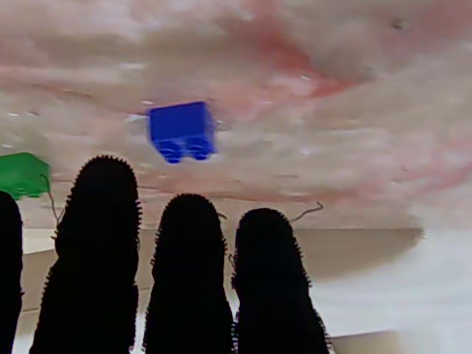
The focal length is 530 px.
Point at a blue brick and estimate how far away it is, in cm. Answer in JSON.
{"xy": [181, 130], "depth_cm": 28.1}
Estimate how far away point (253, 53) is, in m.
0.24
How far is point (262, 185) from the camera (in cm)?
43.5
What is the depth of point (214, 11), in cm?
20.5
